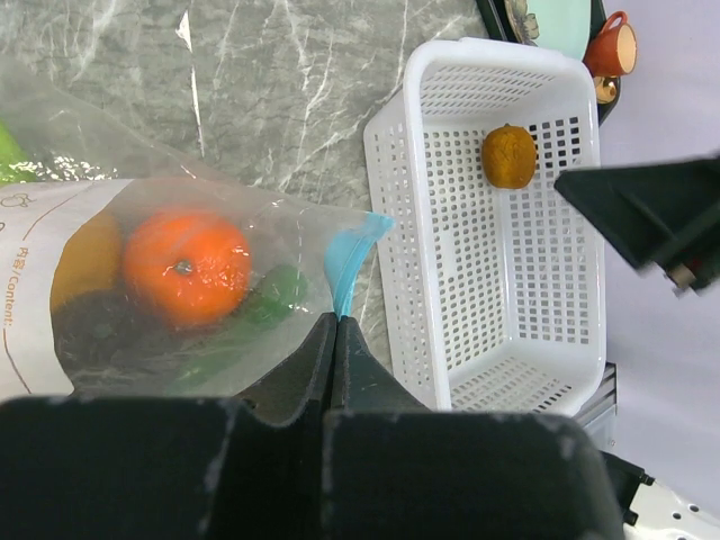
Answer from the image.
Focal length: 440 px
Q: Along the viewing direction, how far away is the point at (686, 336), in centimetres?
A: 65.5 centimetres
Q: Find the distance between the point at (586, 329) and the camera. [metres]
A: 0.486 metres
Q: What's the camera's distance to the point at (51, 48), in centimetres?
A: 25.9 centimetres
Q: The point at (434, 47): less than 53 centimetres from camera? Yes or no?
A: Yes
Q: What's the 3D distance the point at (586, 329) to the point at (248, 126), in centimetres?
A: 40.9 centimetres
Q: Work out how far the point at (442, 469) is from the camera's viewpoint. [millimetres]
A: 31 millimetres
